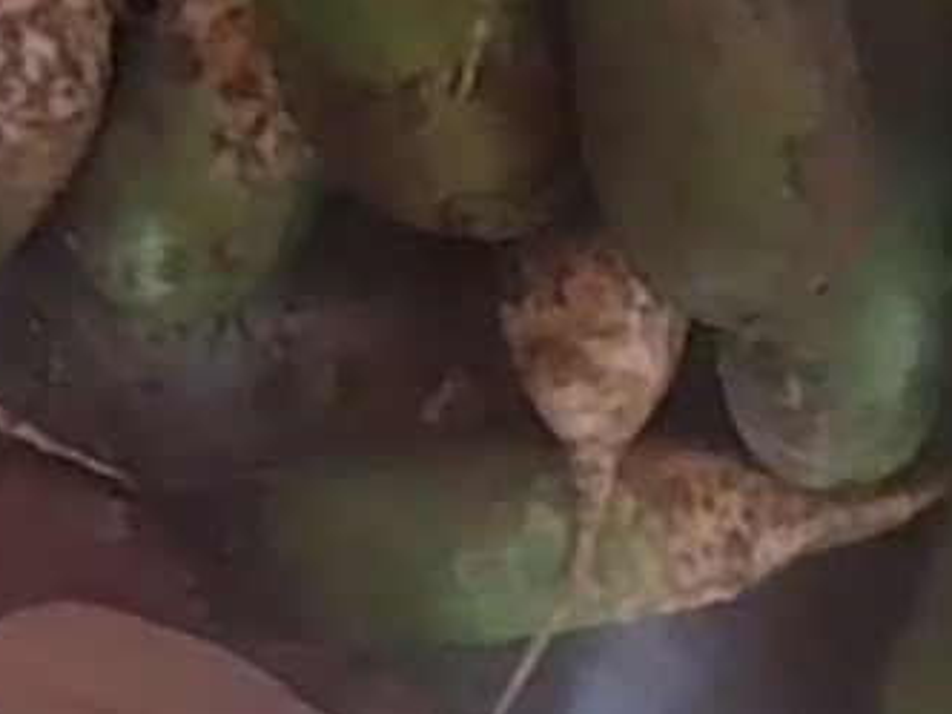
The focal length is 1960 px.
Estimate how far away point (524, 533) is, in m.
0.547
